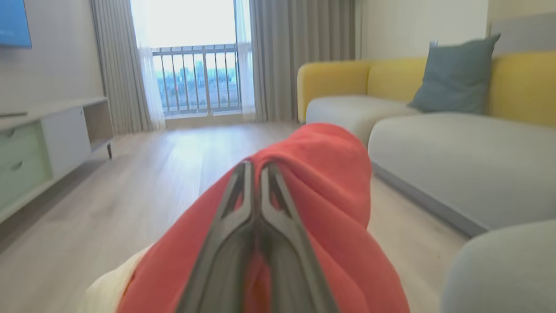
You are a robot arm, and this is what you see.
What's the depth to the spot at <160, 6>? About 316.1cm from the camera.
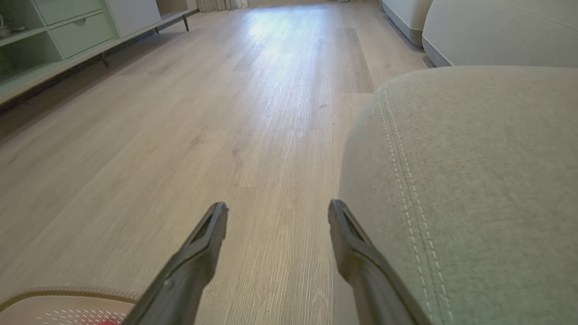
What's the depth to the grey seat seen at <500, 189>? About 15.1cm from the camera.
